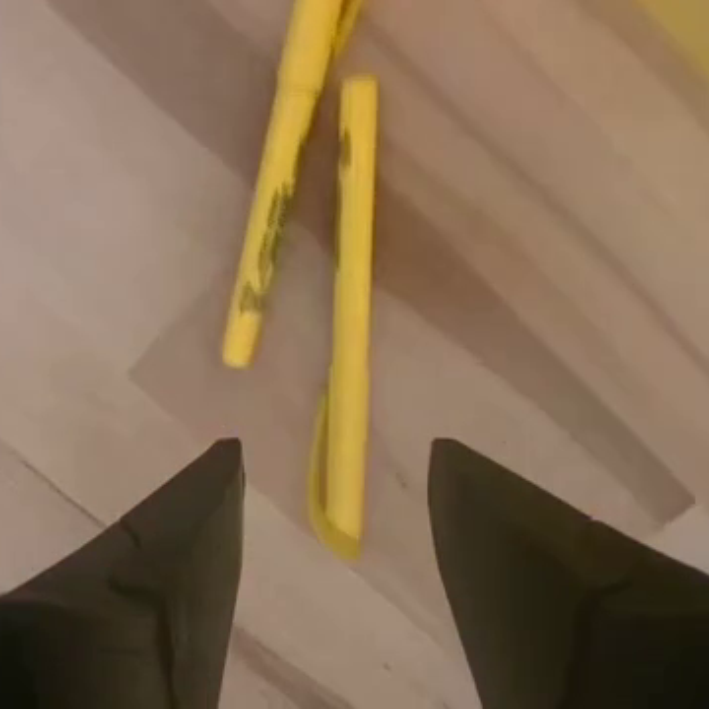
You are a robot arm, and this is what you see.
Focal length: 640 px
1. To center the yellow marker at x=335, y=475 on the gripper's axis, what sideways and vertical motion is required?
6mm right, 44mm down
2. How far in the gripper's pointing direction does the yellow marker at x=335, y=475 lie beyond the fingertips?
70mm
